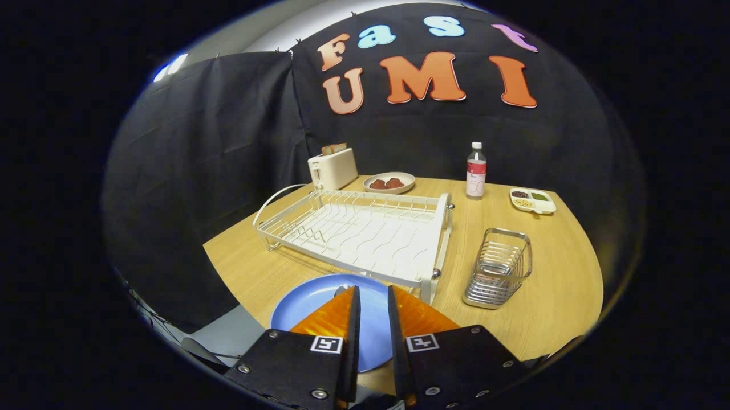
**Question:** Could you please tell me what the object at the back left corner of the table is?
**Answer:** A white toaster

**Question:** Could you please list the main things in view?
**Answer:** Dish rack, toaster with bread, bottle, blue plate, wire basket, bowl of dark red items, divided dish, colourful letters, gripper

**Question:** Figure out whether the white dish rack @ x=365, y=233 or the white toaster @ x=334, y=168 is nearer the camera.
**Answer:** white dish rack

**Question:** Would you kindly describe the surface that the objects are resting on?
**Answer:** The objects are resting on a light wooden table.

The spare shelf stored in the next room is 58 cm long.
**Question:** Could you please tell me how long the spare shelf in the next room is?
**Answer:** The spare shelf is 58 cm long.

